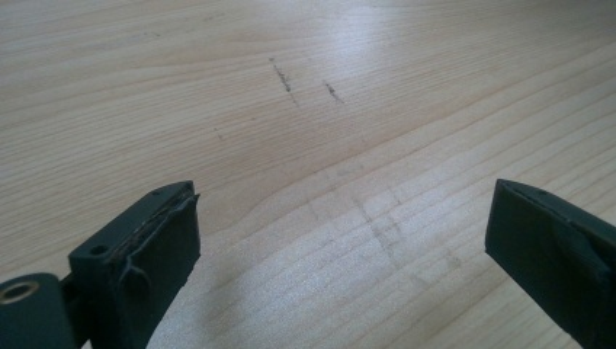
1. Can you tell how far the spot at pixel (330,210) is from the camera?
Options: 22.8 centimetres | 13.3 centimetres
13.3 centimetres
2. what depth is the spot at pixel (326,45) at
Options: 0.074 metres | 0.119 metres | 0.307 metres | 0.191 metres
0.191 metres
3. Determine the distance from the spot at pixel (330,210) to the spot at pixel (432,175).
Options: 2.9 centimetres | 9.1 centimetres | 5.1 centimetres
5.1 centimetres
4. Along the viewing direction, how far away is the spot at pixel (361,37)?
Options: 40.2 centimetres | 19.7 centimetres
19.7 centimetres
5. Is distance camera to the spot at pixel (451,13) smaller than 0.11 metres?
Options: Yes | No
No
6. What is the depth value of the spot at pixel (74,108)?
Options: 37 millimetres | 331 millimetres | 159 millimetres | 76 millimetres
159 millimetres
